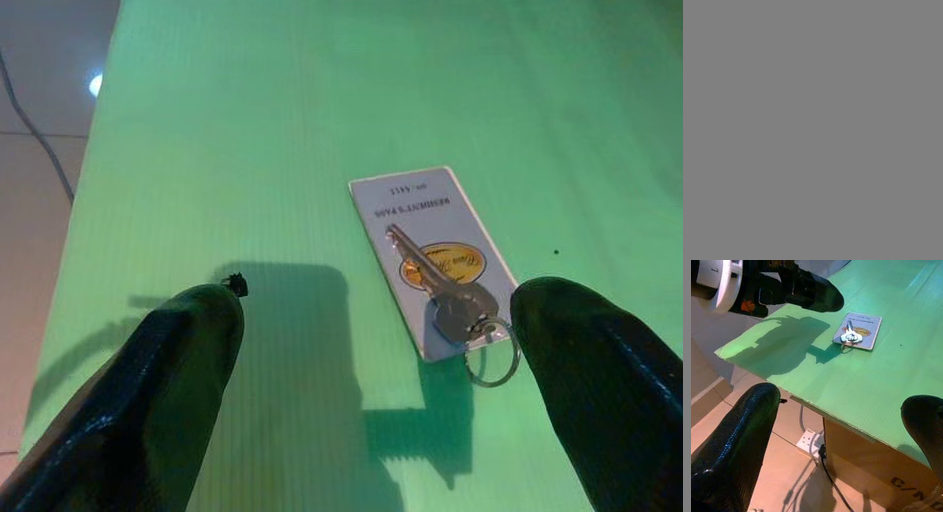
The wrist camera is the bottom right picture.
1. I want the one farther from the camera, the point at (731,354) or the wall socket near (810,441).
wall socket near (810,441)
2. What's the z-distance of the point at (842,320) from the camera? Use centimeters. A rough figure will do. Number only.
30
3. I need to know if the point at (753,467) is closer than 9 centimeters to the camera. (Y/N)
Y.
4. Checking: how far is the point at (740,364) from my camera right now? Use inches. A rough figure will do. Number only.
10
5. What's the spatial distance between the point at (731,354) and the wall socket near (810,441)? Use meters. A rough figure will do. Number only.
0.59
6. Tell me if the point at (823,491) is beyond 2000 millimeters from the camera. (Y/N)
N.
